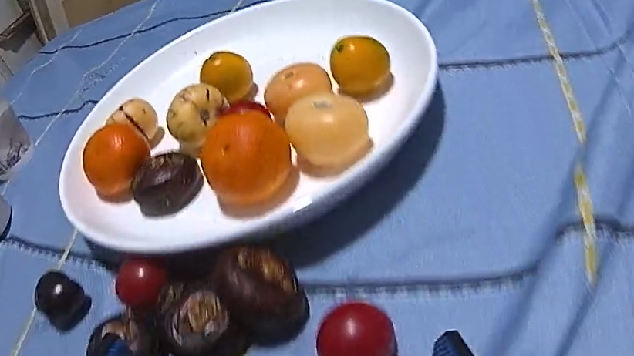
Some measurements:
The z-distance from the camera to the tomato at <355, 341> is 0.167 m.
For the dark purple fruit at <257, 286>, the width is 0.032 m.
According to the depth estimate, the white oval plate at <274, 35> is 0.368 m from the camera.
